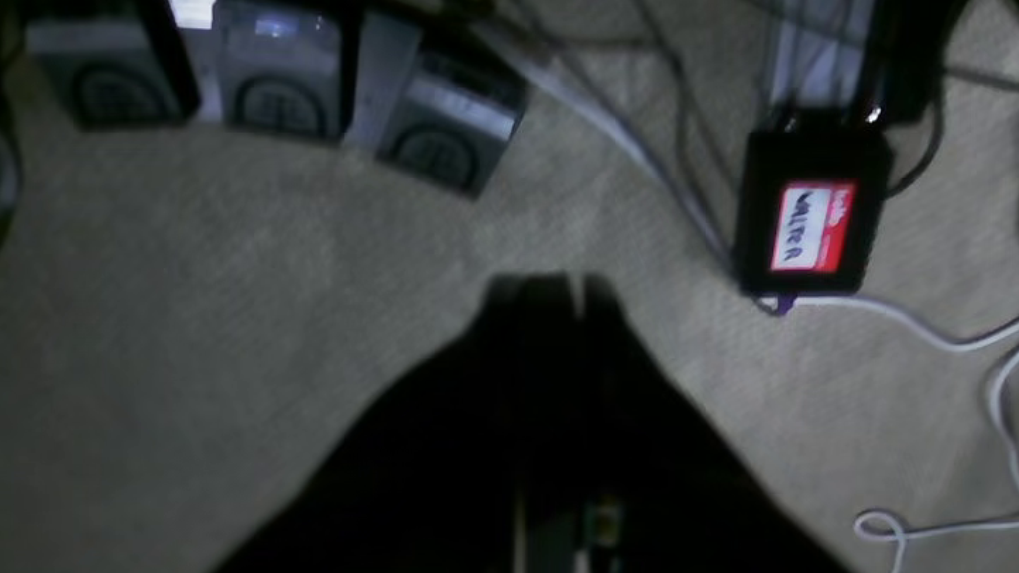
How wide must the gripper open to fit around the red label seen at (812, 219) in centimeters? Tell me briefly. Looks like 5.1 cm.
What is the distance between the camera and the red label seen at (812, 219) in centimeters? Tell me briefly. It's 52.9 cm away.
